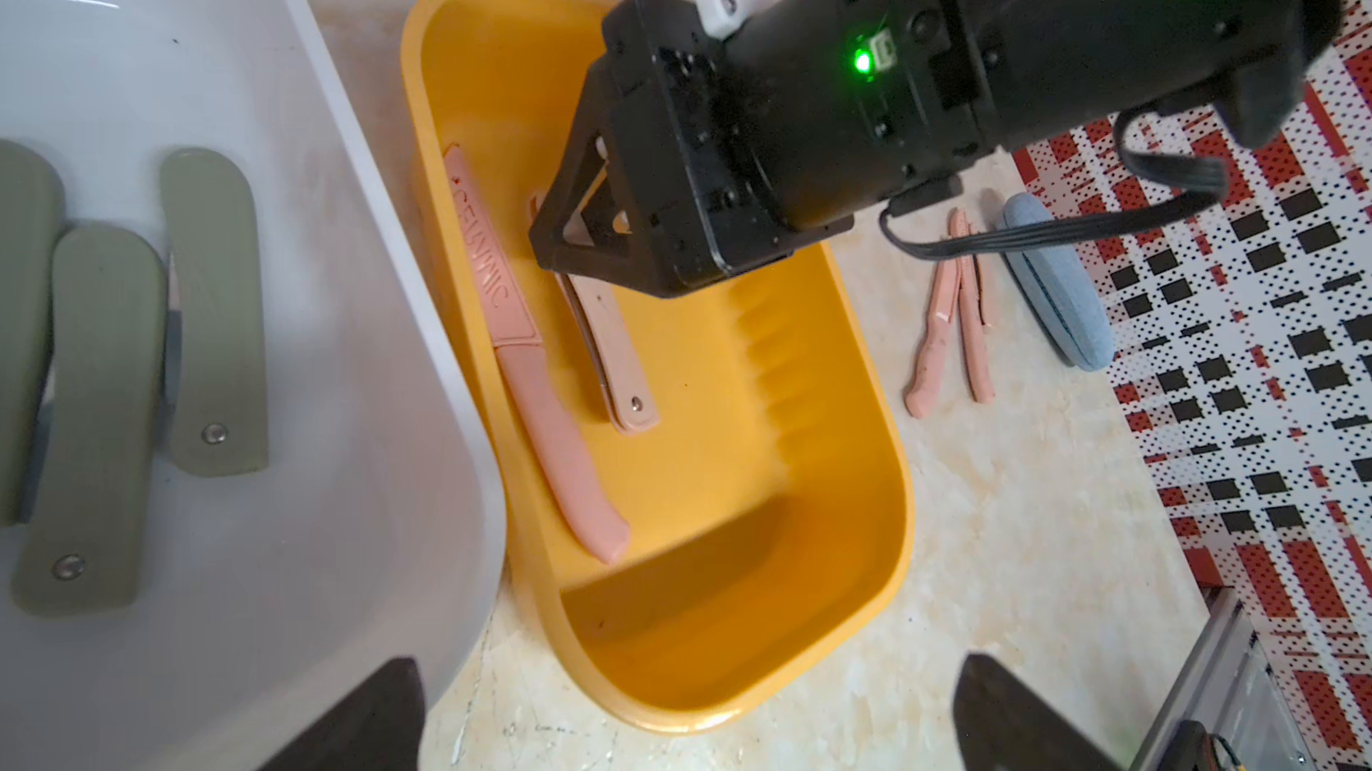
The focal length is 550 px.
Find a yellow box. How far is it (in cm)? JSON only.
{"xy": [743, 567], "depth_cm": 25.1}
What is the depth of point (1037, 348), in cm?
47.5
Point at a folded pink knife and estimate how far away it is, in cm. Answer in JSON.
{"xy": [623, 363], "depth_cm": 22.9}
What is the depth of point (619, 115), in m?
0.139
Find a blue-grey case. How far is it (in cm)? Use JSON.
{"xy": [1058, 286], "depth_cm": 46.4}
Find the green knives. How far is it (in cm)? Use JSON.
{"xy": [94, 414], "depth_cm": 14.8}
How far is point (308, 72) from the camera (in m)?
0.153
